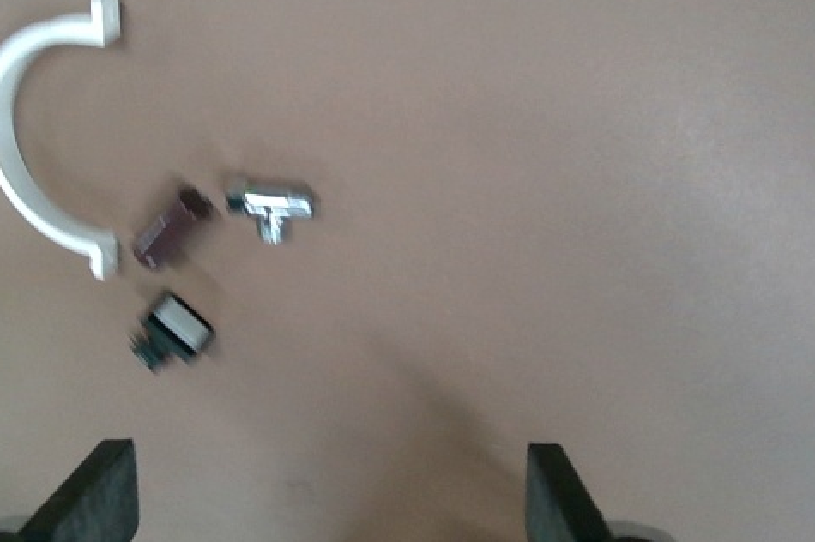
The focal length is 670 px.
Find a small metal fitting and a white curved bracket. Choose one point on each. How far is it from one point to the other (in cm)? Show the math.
Small metal fitting: at (273, 204), depth ~ 45.5 cm
White curved bracket: at (98, 28), depth ~ 41.9 cm
Difference in the image plane ~ 15.3 cm
Depth difference = 45.5 - 41.9 = 3.6 cm
Distance = sqrt(difference in the image plane**2 + depth difference**2) = sqrt(15.3**2 + 3.6**2) = 15.7 cm
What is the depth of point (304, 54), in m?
0.428
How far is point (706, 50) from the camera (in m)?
0.395
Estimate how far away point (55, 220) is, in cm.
48.7
